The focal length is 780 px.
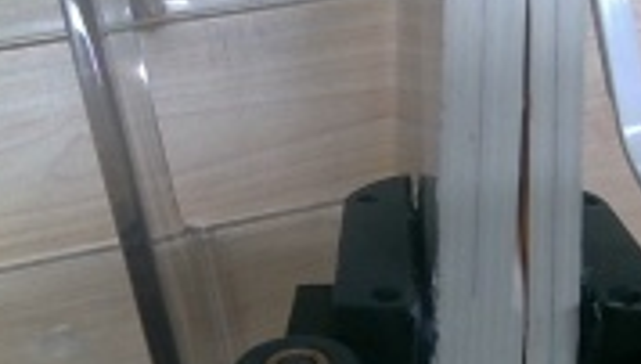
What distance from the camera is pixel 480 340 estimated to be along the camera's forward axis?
0.251 feet

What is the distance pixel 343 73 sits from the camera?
219 millimetres

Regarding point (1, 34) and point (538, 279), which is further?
point (1, 34)

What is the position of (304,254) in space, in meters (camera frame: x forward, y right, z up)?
(0.216, -0.004, -0.020)

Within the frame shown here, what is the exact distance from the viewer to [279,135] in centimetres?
21.7

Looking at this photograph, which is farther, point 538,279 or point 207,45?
point 207,45

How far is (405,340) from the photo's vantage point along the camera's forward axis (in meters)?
0.079

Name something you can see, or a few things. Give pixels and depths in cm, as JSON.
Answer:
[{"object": "thin book", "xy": [502, 124], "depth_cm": 7.8}]

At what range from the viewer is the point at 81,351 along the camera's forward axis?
20.9cm

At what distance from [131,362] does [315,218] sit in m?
0.062

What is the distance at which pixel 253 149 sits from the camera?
0.216 metres

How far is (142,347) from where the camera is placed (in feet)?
0.702

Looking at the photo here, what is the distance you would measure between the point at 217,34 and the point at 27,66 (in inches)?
1.95

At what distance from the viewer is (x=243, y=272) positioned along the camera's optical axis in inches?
8.44

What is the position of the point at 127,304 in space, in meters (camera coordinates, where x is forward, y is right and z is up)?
(0.211, -0.051, -0.033)

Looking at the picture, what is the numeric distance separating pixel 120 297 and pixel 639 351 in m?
0.160

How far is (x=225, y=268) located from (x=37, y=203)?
0.167 ft
